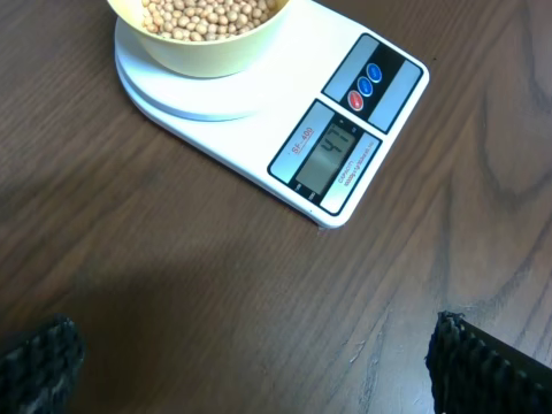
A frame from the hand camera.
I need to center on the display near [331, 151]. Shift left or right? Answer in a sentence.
The display near [331, 151] lies to the gripper's right.
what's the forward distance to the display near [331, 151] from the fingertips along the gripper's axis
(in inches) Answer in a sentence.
Looking down the gripper's axis, the fingertips are behind the display near [331, 151] by 6.8 in.
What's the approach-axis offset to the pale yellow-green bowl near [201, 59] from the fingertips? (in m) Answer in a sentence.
The forward distance from the fingertips along the approach axis to the pale yellow-green bowl near [201, 59] is 0.161 m.
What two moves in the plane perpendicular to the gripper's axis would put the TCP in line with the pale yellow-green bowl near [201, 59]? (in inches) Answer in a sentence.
The alignment correction needed for the pale yellow-green bowl near [201, 59] in the end effector's frame is 1.3 in to the left and 2.1 in up.
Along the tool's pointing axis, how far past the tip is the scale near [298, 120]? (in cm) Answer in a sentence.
Moving straight along its axis, the tool tip reaches the level of the scale near [298, 120] after 18.4 cm.
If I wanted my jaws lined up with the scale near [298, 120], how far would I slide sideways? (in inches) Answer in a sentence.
To be in line with the scale near [298, 120], the fingertips should slide 1.1 in to the right.
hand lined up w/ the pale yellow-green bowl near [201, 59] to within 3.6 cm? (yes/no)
no
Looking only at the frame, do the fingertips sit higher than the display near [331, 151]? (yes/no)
No.
